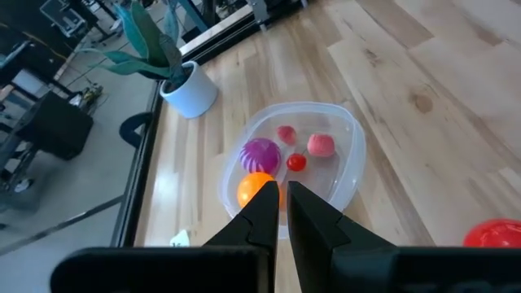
If you traced a finger across the picture starting from its left side, would it hit the red fruit located at (286, 133) after the glossy red tomato located at (496, 233)? no
In pixel coordinates where y counts downward from the top row, which of the glossy red tomato located at (496, 233) or the orange ball located at (256, 179) has the smaller y value? the orange ball
If the image is covered over from the top downward, is the glossy red tomato located at (496, 233) hidden before the orange ball located at (256, 179)? no
Would the red fruit located at (286, 133) lead if the glossy red tomato located at (496, 233) and the red fruit located at (286, 133) got reeled in toward the camera together? no
Would cropping away the left half of the photo leave the glossy red tomato located at (496, 233) in it? yes
In 'the red fruit located at (286, 133) is ___ the camera than the glossy red tomato located at (496, 233)', which phrase, closer to or farther from, would make the sentence right? farther from
